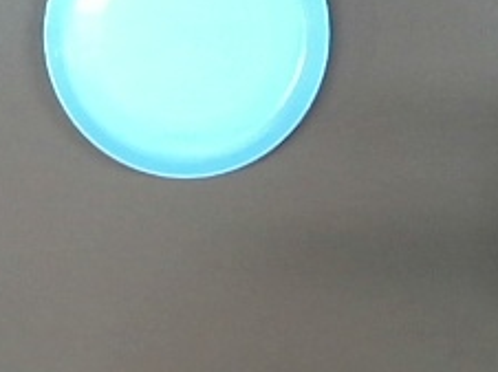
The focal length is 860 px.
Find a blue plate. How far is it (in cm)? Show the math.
Position in the image: (188, 31)
Endpoints: (45, 34), (329, 34)
Size in the image = 329 − 45 = 284 px
Real size ≈ 18.6 cm
Distance from the camera = focal length × real size / size in the image = 860 × 18.6 / 284 = 56.3 cm
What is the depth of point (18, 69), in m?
0.580
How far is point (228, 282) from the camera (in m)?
0.600
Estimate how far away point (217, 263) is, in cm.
59.8
